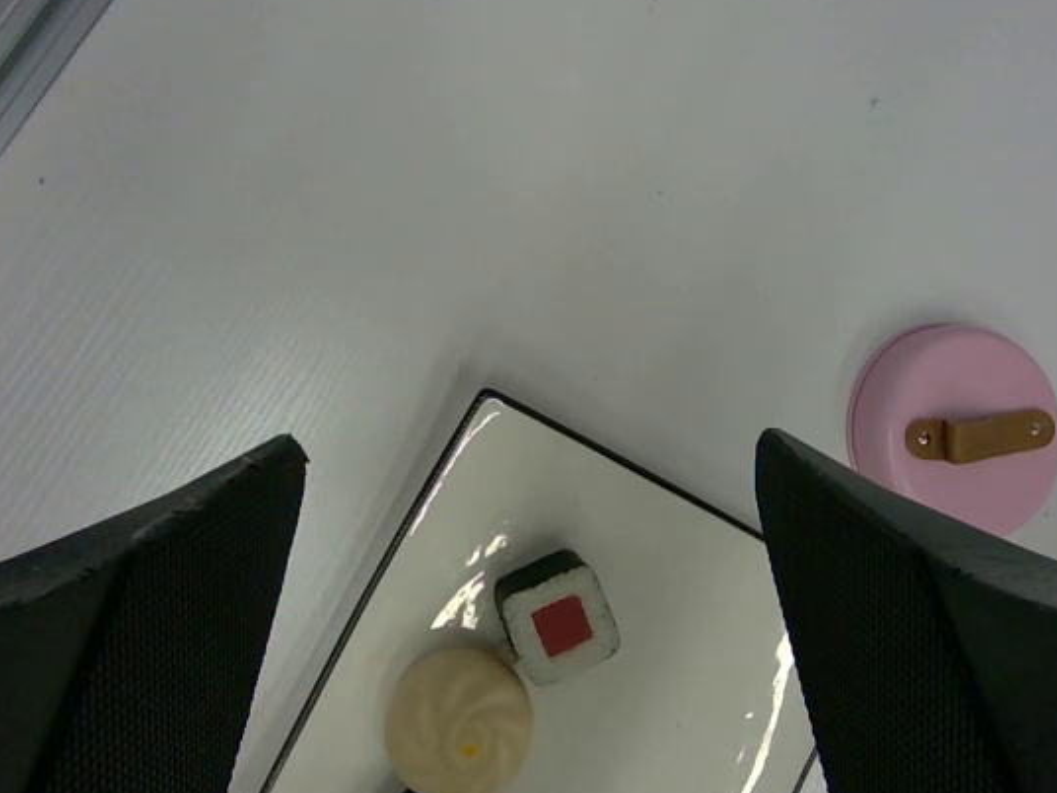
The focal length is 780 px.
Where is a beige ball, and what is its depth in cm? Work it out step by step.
Pixel: (460, 713)
Edges: (385, 726), (531, 726)
Size in pixels = 531 - 385 = 146 px
Physical size ≈ 5.7 cm
Depth = focal length × physical size / size in pixels = 780 × 5.7 / 146 = 30.5 cm
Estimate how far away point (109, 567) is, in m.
0.083
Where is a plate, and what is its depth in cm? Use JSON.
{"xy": [683, 728], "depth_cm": 34.3}
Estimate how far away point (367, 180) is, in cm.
34.1
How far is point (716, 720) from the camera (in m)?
0.346
